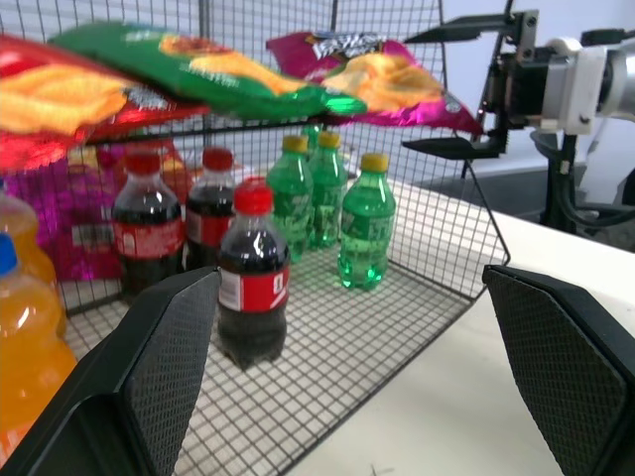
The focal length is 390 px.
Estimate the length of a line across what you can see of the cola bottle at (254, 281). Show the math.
True span ≈ 15.6 cm
Opposite edges: (254, 179), (254, 363)
Span in the image = 363 − 179 = 184 px
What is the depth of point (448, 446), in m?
0.285
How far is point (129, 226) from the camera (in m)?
0.337
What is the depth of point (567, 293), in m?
0.076
